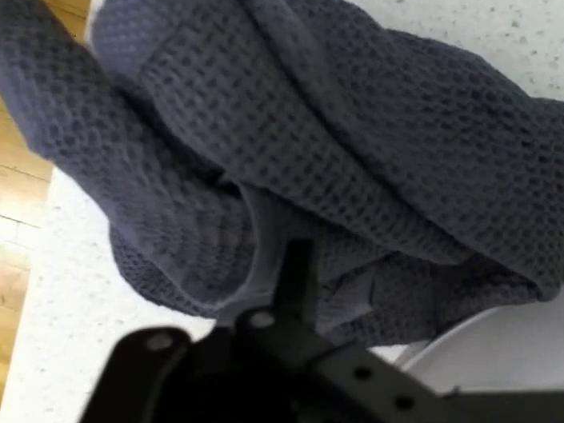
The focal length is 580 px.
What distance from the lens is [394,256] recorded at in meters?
0.232

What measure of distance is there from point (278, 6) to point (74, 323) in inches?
7.59

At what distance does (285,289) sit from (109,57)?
0.265 ft

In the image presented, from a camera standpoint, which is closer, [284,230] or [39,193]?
[284,230]

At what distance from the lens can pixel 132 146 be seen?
0.176 m

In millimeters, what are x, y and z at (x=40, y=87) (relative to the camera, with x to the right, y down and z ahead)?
(-68, -36, 177)

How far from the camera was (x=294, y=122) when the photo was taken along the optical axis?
0.157 meters

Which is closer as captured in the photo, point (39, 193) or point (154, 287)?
point (154, 287)

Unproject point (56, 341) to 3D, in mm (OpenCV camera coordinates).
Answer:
(-105, 61, 297)

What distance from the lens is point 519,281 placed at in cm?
22.5

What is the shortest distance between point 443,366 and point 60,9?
3.388ft

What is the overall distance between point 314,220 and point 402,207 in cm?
2.7

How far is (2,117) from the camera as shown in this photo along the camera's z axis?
1207 mm

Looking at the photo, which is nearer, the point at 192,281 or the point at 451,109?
the point at 451,109

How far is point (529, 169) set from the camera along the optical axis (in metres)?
0.189

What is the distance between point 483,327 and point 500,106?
116 mm

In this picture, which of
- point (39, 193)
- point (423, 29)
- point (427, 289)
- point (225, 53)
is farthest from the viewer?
point (39, 193)

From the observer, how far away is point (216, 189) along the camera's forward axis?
0.574 feet

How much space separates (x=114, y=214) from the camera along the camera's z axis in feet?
0.667

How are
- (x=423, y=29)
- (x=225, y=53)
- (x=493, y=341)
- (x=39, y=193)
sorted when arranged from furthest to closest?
1. (x=39, y=193)
2. (x=493, y=341)
3. (x=423, y=29)
4. (x=225, y=53)

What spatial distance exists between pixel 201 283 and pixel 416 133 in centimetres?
9.2

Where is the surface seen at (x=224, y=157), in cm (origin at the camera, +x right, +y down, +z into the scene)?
(-1.4, -1.4, 15.4)

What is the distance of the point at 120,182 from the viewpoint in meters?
0.185
